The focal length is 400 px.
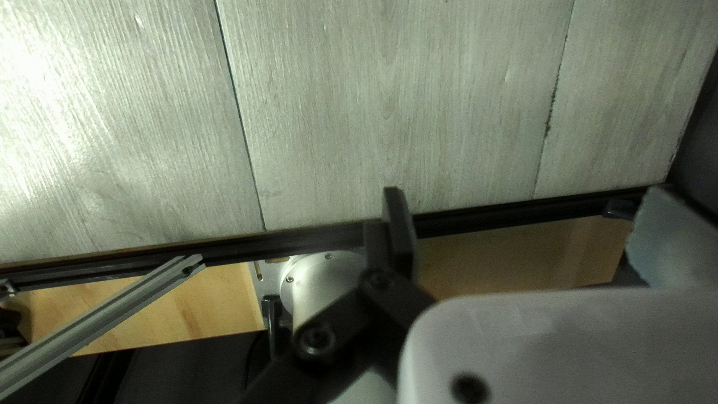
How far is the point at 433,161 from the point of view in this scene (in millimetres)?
422

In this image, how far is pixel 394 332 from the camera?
0.10 meters

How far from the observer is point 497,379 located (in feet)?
0.23

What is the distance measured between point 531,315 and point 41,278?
50.1 centimetres

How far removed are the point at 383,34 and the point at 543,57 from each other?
0.508 feet

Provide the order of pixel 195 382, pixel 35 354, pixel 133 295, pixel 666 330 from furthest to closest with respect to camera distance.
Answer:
1. pixel 195 382
2. pixel 133 295
3. pixel 35 354
4. pixel 666 330

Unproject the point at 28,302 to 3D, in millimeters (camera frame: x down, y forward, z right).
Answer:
(116, 456, -370)

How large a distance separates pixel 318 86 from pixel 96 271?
0.999 feet

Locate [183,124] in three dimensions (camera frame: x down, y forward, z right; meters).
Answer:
(-0.070, 0.369, -0.157)

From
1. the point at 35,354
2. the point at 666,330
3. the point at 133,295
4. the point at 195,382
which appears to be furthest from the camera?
the point at 195,382

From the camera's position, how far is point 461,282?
523 mm

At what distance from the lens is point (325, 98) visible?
37.2 centimetres

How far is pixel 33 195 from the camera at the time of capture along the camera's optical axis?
388 millimetres

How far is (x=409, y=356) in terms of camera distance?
0.251ft

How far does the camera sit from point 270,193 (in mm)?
419

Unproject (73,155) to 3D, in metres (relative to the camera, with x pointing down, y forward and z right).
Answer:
(-0.041, 0.372, -0.260)

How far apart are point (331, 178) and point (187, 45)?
0.18 metres

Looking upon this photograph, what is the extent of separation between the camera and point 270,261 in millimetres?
461

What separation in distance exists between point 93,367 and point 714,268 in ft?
3.16

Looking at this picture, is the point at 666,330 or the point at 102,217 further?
the point at 102,217

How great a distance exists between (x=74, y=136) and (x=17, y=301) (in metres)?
0.23

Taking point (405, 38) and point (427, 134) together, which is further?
point (427, 134)

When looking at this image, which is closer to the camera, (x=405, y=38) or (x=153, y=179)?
(x=405, y=38)
